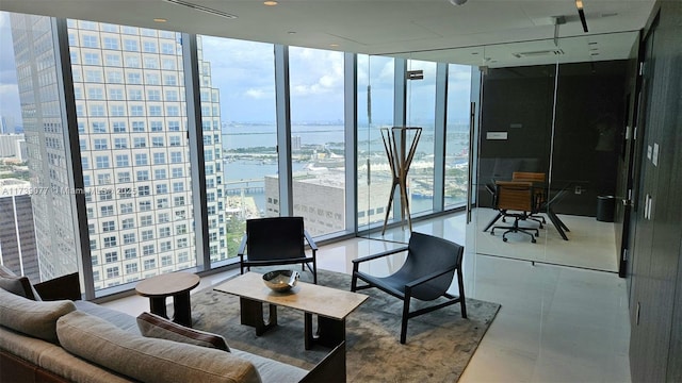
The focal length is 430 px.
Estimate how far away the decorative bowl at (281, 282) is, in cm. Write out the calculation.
Edge pixels: (262, 277), (299, 277)
Physical span ≈ 29.9 cm
Span in pixels = 299 − 262 = 37 px
Distance from the camera = focal length × physical span ÷ span in pixels = 430 × 29.9 ÷ 37 = 347.5 cm
